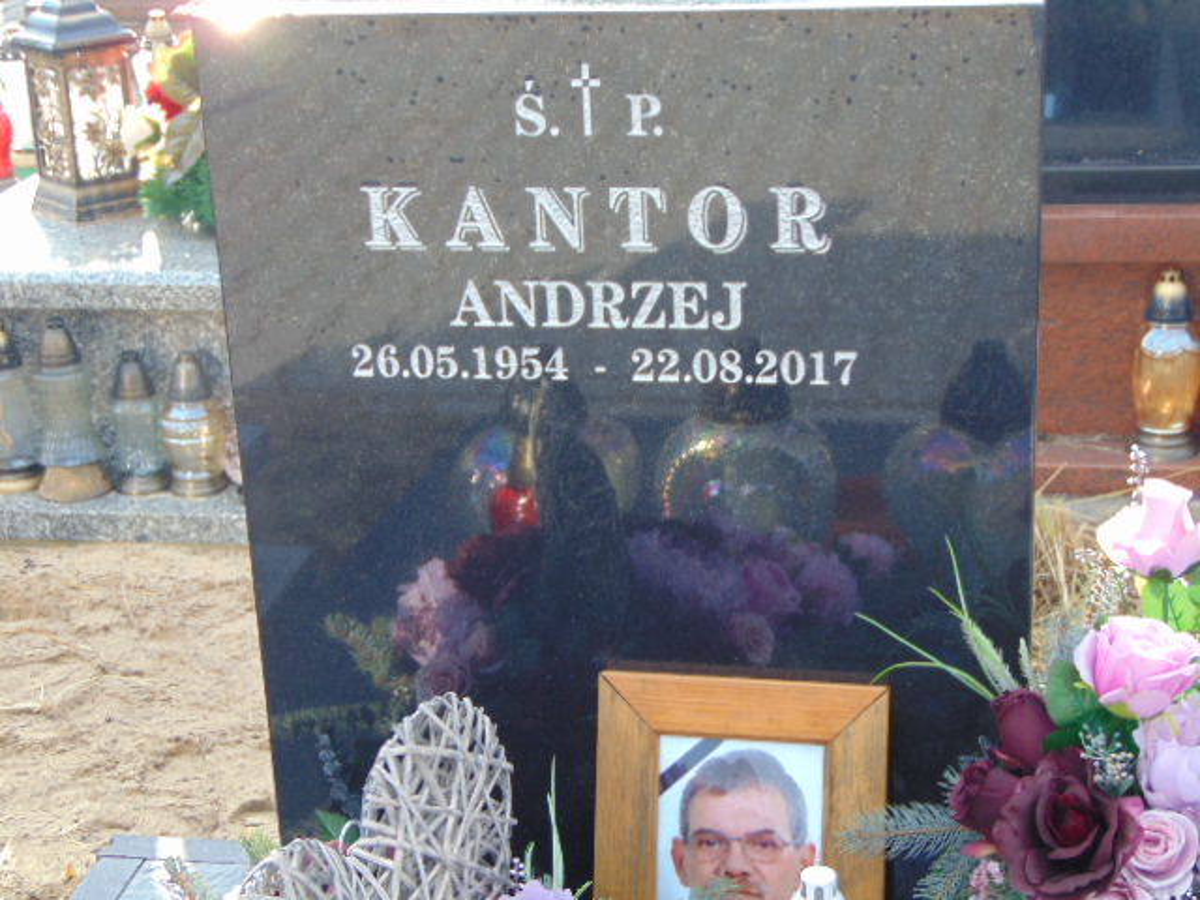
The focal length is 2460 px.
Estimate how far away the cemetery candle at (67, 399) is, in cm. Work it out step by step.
Edge pixels: (58, 318), (65, 503)
True span ≈ 28.8 cm
Span in pixels = √((65 − 58)² + (503 − 318)²) = 185 px
Distance from the camera = focal length × true span / span in pixels = 2460 × 28.8 / 185 = 383.0 cm
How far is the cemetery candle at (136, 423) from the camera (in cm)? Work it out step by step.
Edge pixels: (123, 352), (143, 496)
True span ≈ 22.8 cm
Span in pixels = √((143 − 123)² + (496 − 352)²) = 145 px
Distance from the camera = focal length × true span / span in pixels = 2460 × 22.8 / 145 = 386.8 cm
